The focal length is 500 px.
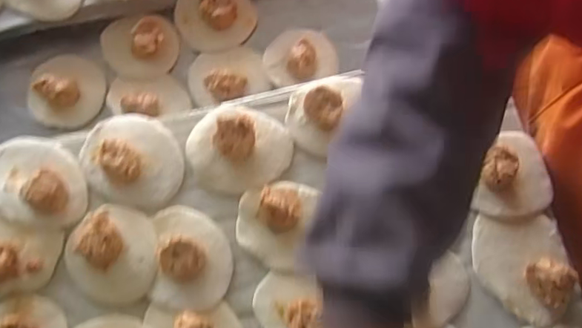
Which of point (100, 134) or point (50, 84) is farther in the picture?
point (50, 84)

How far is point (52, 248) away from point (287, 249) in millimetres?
232

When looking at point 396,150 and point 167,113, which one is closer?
point 396,150

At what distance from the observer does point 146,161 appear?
0.520 metres

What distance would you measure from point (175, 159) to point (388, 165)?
0.288 metres

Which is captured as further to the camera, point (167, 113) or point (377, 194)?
point (167, 113)

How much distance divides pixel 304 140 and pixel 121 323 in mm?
254

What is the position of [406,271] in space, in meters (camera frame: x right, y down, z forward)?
(0.069, 0.064, 0.290)

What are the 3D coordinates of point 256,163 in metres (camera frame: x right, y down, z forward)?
(-0.035, 0.001, 0.516)

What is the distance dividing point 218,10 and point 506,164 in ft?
1.228

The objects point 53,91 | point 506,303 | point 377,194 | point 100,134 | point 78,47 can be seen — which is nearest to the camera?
point 377,194

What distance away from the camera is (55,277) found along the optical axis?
0.494 meters

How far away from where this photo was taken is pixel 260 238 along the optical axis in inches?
19.28

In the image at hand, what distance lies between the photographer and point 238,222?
49.3 centimetres

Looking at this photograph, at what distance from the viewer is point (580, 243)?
520 mm

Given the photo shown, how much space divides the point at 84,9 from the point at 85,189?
0.235m

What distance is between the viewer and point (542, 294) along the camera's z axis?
46.4 centimetres

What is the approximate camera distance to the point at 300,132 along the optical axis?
528mm

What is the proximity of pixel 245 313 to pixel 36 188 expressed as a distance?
0.231m

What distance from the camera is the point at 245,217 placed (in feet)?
1.621

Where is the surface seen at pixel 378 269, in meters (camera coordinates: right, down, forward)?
(0.052, 0.062, 0.291)

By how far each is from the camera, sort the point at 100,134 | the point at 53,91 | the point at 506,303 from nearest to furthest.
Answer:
the point at 506,303, the point at 100,134, the point at 53,91

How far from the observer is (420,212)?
11.60 inches
